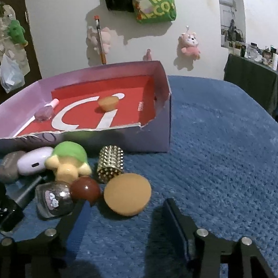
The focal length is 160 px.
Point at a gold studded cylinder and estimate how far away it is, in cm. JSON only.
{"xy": [111, 164], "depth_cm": 14.1}
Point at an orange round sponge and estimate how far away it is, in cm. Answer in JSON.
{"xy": [127, 194], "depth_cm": 12.3}
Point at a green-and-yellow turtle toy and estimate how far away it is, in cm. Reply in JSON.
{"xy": [68, 160], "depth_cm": 14.3}
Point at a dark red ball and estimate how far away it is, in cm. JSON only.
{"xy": [85, 191], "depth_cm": 12.7}
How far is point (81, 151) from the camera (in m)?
0.155
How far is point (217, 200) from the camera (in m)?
0.123
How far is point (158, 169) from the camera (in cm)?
16.0
